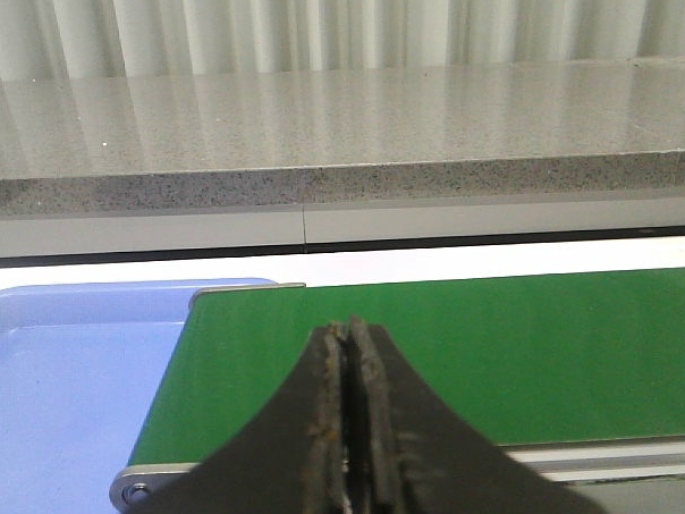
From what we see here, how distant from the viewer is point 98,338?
456 mm

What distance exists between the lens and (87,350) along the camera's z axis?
0.445 m

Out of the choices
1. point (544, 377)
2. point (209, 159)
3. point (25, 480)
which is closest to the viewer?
point (544, 377)

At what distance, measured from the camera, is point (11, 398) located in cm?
39.8

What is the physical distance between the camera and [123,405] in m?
0.387

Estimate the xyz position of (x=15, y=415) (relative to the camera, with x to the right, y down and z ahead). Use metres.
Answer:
(-0.220, 0.107, 0.383)

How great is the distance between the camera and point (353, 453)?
9.8 centimetres

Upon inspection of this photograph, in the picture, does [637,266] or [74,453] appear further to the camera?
[637,266]

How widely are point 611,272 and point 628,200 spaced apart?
0.734ft

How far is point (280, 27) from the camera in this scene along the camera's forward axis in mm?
1027

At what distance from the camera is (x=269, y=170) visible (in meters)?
0.539

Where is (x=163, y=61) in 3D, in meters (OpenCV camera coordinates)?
(-0.338, -0.369, 1.046)

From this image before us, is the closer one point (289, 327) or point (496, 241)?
point (289, 327)

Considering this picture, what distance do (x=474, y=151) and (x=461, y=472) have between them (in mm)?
527

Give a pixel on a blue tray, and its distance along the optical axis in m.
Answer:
(60, 385), 0.409 m

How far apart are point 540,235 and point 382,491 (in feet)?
1.838

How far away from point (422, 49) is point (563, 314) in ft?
2.732

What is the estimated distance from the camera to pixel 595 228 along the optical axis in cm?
58.6
